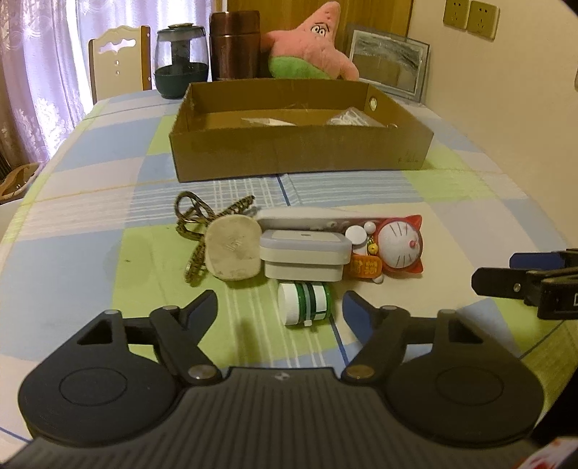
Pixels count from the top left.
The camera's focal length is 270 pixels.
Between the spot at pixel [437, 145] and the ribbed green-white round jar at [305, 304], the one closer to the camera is the ribbed green-white round jar at [305, 304].
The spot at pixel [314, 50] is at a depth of 47.1 centimetres.
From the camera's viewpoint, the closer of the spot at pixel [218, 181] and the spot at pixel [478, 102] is the spot at pixel [218, 181].
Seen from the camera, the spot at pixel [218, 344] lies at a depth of 17.6 centimetres.
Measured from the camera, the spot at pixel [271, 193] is 30.0 centimetres away.
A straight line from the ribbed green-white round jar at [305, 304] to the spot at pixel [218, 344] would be 6.9 centimetres long.
